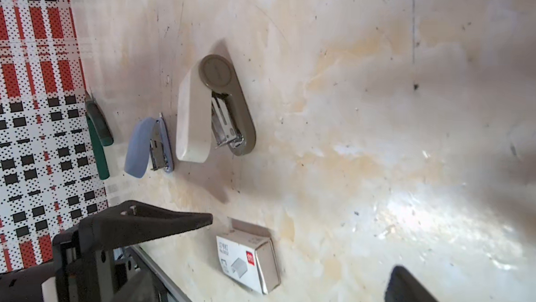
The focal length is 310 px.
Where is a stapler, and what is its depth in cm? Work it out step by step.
Pixel: (213, 106)
Edges: (216, 55), (216, 146)
Size in the image = 146 - 55 = 91 px
True size ~ 5.9 cm
Distance from the camera = focal length * true size / size in the image = 310 * 5.9 / 91 = 20.1 cm
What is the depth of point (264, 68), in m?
0.19
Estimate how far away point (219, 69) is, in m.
0.21
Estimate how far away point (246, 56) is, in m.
0.20
